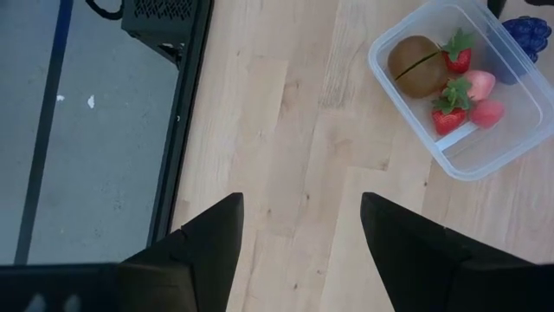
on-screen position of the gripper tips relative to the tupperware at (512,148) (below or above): Below
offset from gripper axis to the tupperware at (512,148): Right: 21 cm, down: 3 cm
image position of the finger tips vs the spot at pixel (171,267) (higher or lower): Higher
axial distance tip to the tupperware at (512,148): 16 cm
